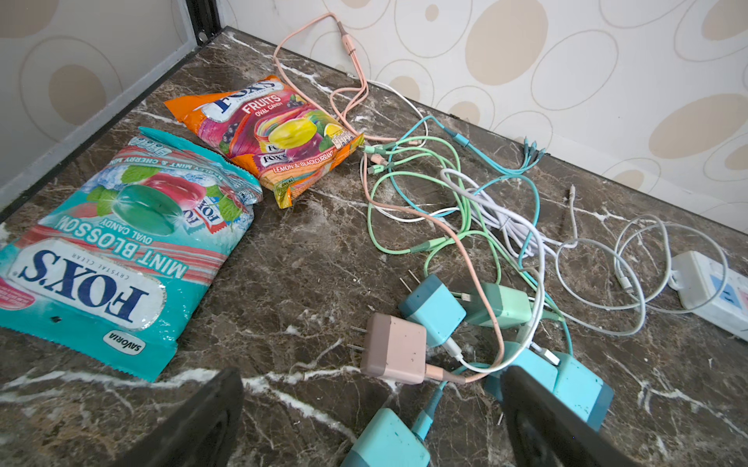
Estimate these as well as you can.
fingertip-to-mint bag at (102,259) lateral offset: 18.2 cm left.
